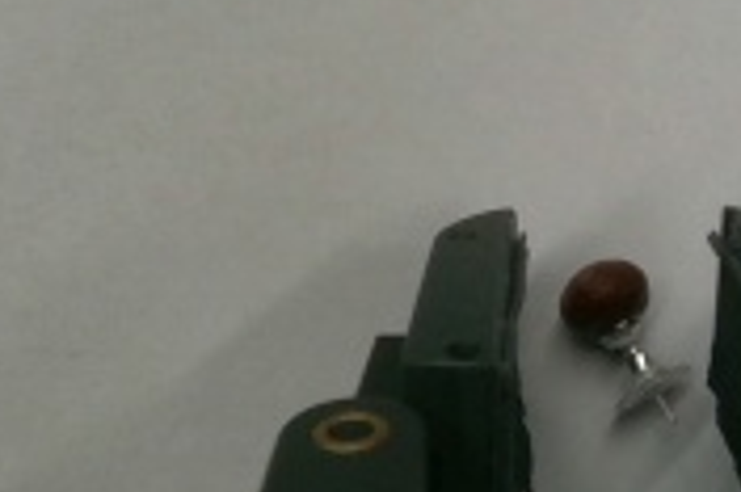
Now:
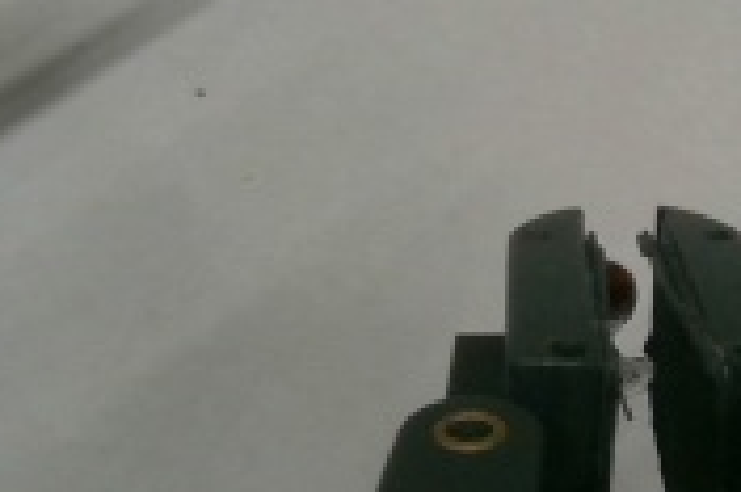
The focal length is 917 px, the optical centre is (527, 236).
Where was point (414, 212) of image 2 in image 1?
[107, 190]
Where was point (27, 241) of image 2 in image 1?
out of view
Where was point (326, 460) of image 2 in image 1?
out of view
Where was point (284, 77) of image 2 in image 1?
out of view
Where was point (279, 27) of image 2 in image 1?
out of view
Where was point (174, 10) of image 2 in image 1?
out of view
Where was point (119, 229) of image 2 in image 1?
out of view
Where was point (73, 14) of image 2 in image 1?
out of view
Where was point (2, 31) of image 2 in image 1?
out of view
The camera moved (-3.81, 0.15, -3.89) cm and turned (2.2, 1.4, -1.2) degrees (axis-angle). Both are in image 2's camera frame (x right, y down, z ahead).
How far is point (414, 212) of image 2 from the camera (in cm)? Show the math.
Same point in image 1: (107, 190)
Lens distortion: small
Corrected for the turn = (107, 190) rotated by (-2.2, -1.4, 1.2) degrees = (81, 216)
Shift in x = 81 - 414 = -333 px
Pixels from centre = 81 - 527 = -446 px
Depth = (focal length * move right - pixels from centre * move ahead) / shift = (917 * (-3.81) - (-446) * (-3.89)) / (-333) = (-3493.77 - 1734.94) / (-333) = -5228.71 / (-333) = 15.7 cm
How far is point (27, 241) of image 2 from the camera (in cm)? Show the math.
Same point in image 1: out of view, so can't triangulate
Depth by eye: about 14.4 cm
